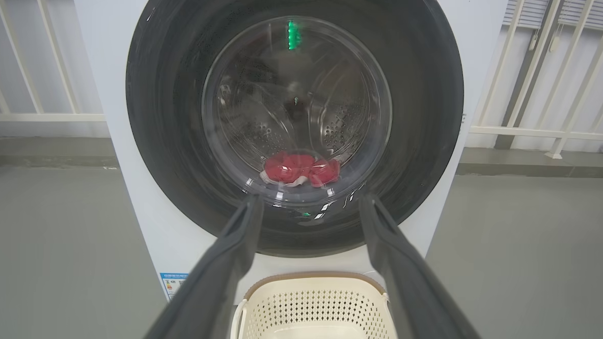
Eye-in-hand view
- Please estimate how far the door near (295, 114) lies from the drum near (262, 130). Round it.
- About 7 cm, straight-line.
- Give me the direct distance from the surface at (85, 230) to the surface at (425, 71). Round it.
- 111 cm
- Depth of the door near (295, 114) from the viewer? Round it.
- Maybe 48 cm.
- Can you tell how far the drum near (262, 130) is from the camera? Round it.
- It's 49 cm away.
